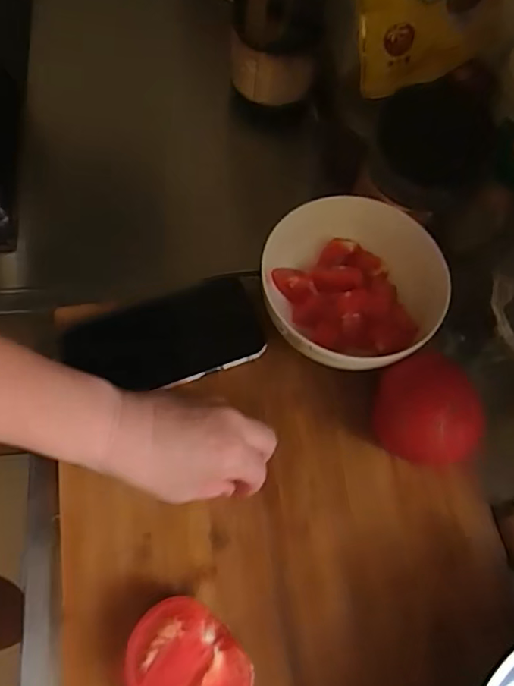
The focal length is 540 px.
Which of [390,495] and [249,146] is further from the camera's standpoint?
[249,146]

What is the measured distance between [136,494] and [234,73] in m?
0.42

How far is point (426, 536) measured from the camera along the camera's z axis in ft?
1.38

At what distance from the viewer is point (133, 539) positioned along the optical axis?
1.326 ft

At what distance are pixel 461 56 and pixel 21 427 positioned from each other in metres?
0.48

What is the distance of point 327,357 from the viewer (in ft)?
1.33

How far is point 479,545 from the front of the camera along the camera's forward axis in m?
0.42

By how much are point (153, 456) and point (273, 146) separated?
0.44 meters

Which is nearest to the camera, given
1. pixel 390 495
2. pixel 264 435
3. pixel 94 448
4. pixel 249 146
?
pixel 94 448

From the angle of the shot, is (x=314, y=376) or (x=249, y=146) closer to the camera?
(x=314, y=376)

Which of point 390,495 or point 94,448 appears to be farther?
point 390,495

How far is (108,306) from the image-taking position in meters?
0.47

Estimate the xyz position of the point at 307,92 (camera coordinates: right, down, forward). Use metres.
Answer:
(0.053, -0.265, 0.571)

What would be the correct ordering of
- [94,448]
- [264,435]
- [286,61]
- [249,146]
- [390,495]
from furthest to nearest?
[249,146]
[286,61]
[390,495]
[264,435]
[94,448]

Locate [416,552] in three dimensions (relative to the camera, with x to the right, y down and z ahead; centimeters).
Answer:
(12.3, 16.1, 41.6)

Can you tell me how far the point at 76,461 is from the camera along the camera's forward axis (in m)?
0.33

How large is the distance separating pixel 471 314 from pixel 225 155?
1.186ft

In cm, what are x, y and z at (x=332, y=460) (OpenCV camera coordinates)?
(6.0, 9.4, 43.2)

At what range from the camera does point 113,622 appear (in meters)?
0.39

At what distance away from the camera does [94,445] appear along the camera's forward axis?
0.32 m

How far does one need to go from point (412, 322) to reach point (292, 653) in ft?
0.87

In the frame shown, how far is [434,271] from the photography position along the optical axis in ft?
1.49

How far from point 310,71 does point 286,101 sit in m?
0.04
